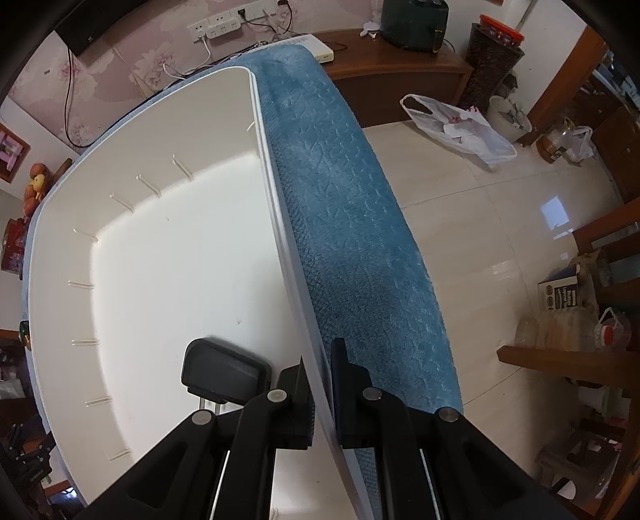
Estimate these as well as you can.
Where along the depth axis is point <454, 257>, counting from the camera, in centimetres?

Roughly 81.4cm from the viewpoint.

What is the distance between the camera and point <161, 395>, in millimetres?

Roughly 148mm.

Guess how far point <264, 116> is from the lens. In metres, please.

About 0.180m from the camera.

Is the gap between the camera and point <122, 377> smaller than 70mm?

no

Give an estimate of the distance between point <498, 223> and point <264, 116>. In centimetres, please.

roughly 102.2cm

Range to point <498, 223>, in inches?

About 32.6in from the camera.

